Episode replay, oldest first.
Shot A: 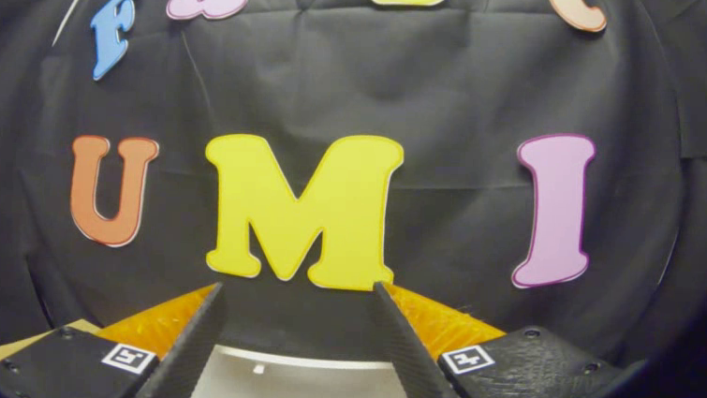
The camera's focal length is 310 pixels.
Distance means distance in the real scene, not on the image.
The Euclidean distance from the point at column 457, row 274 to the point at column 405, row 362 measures 0.426m.
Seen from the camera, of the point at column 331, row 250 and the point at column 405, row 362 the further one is the point at column 331, row 250.
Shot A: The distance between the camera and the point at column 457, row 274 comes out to 0.483m.
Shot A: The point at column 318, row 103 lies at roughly 0.490m from the camera.
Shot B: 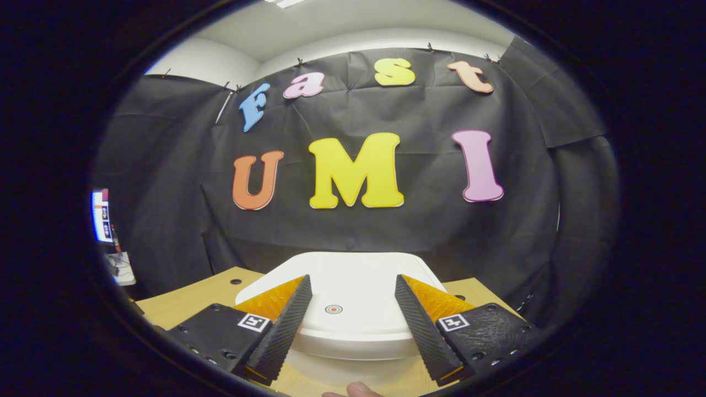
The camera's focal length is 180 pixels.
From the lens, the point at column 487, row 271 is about 0.529m away.
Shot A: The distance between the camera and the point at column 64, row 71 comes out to 0.530m.
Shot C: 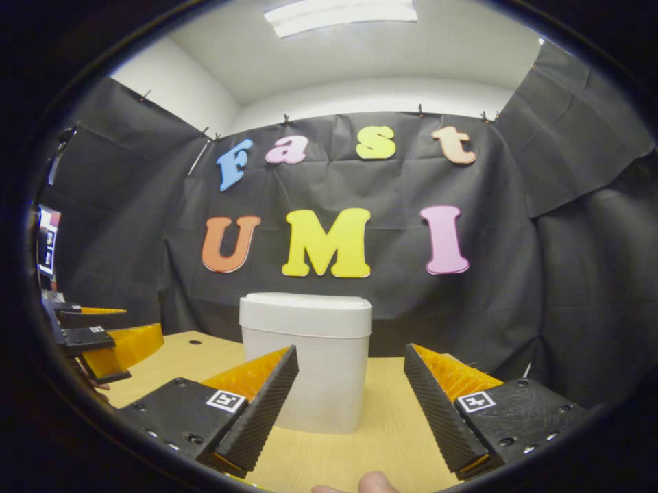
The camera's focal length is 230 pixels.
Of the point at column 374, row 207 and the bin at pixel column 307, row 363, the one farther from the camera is the point at column 374, row 207.
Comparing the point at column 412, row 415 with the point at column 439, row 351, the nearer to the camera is the point at column 412, row 415.
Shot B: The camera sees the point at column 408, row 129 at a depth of 0.587m.
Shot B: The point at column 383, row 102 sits 0.608m from the camera.
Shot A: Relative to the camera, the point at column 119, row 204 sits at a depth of 0.535m.
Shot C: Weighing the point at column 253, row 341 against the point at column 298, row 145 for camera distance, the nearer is the point at column 253, row 341.
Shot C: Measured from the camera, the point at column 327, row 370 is 0.263m away.
